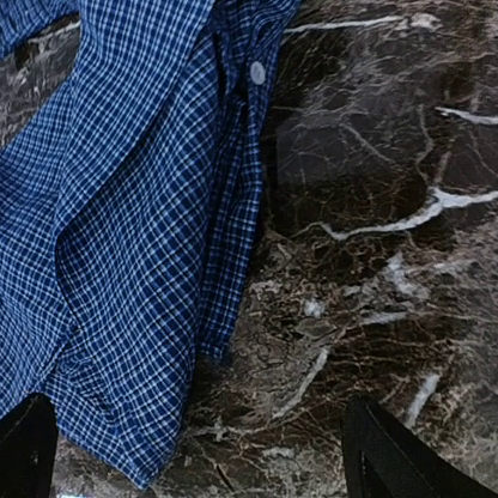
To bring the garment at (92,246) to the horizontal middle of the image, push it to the right.
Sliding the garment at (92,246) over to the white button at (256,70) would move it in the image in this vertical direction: up.
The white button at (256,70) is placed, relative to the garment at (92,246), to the right in this shot.
